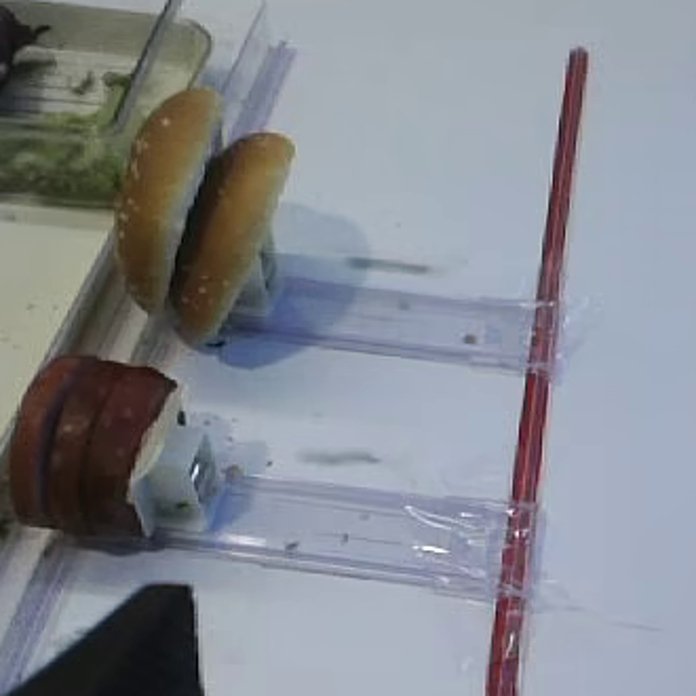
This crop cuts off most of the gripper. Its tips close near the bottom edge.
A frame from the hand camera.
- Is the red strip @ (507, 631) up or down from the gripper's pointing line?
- down
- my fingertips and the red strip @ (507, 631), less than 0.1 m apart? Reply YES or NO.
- NO
